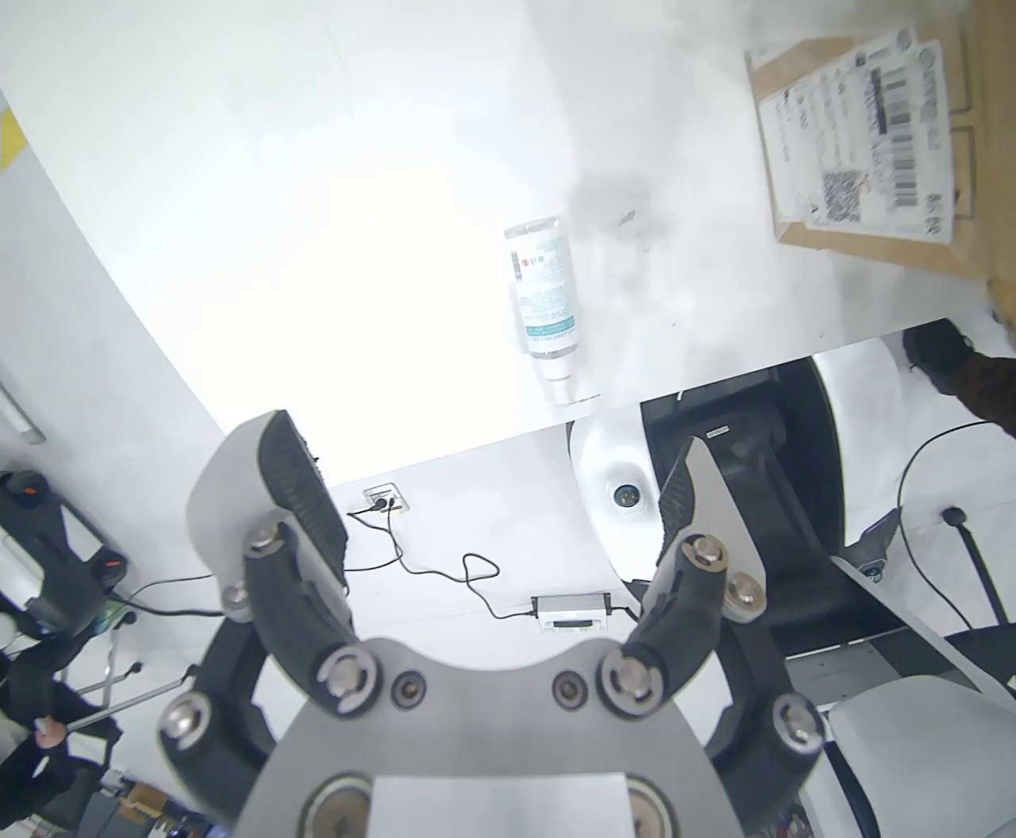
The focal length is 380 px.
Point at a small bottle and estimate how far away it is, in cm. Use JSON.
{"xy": [537, 245], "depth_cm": 24.9}
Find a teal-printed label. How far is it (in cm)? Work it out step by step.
Pixel: (566, 324)
Edges: (526, 333), (574, 323)
Size in the image = sqrt((574 - 526)**2 + (333 - 323)**2) = 49 px
Real size ~ 3.6 cm
Depth = focal length * real size / size in the image = 380 * 3.6 / 49 = 27.9 cm
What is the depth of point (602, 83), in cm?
23.1
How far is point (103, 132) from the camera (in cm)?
25.8
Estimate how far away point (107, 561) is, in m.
1.489
